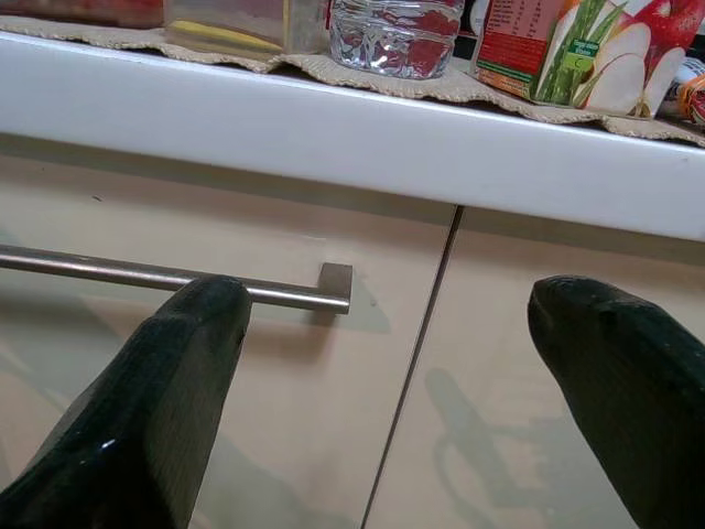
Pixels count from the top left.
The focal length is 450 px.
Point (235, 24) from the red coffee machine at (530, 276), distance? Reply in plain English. I can't find the red coffee machine in this picture.
From the camera, how far is the drawer handle at (166, 281)? Reply in plain English. Its depth is about 19.3cm.
